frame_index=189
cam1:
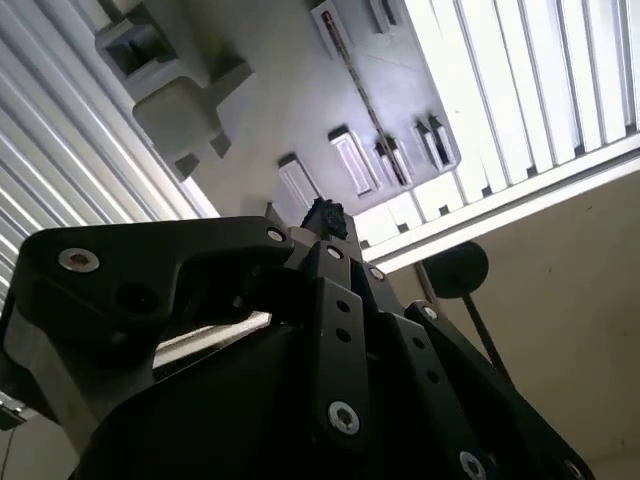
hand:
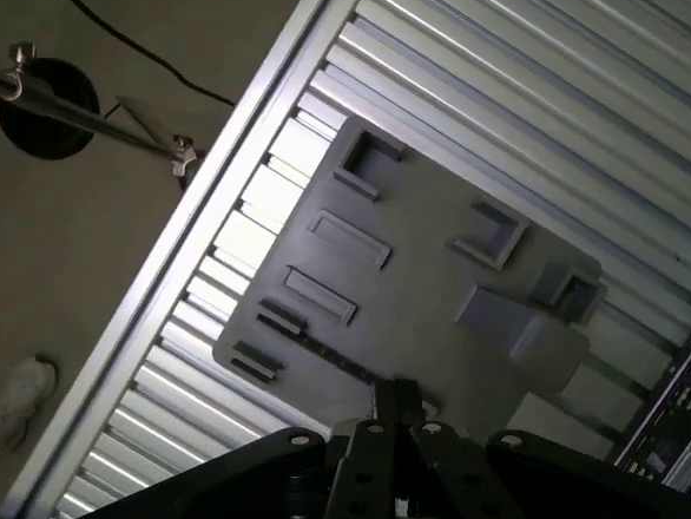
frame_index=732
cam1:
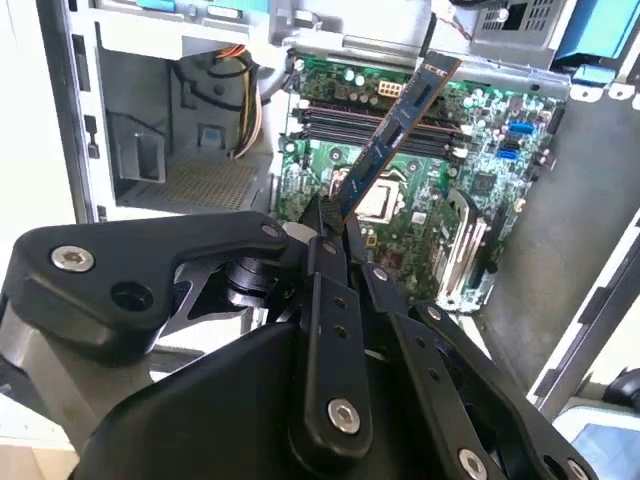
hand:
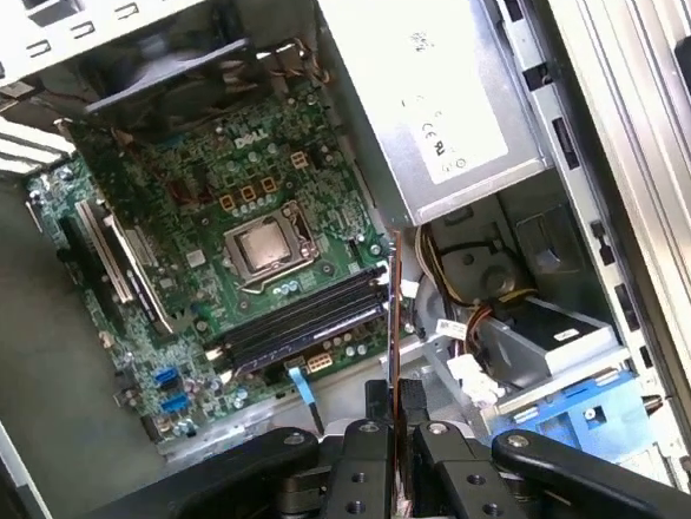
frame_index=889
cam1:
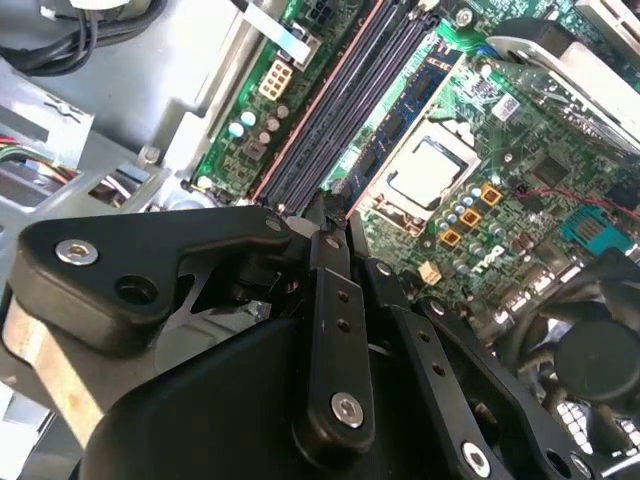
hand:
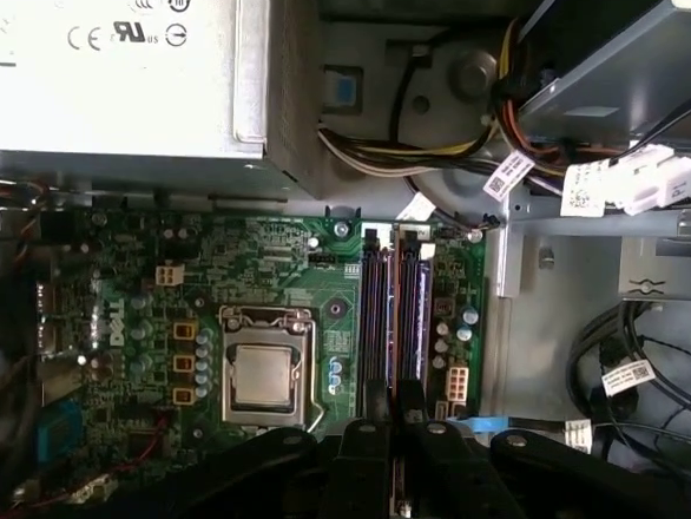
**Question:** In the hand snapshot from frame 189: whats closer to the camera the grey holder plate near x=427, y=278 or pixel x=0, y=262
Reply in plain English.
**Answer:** The grey holder plate near x=427, y=278 is nearer.

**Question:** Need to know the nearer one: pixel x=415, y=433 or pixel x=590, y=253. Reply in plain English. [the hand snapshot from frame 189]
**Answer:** Pretty sure it's pixel x=415, y=433.

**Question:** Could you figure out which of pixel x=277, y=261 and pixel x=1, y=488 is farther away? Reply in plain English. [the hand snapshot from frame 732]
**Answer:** I'd go with pixel x=277, y=261.

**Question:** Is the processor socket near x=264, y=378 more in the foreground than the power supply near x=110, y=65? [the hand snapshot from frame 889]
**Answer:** no

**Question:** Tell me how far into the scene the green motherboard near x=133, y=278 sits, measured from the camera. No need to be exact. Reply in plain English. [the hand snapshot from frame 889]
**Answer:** It's roughly 258 mm from the lens.

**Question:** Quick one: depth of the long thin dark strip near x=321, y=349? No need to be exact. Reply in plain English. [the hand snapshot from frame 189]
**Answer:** Depth: 331 mm.

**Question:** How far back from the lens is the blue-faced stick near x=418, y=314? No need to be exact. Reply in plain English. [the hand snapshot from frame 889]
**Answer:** Around 246 mm.

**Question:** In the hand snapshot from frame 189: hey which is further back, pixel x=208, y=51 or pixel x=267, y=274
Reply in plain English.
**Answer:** pixel x=208, y=51

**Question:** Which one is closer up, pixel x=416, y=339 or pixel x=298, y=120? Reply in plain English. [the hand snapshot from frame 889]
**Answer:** Looks like pixel x=298, y=120.

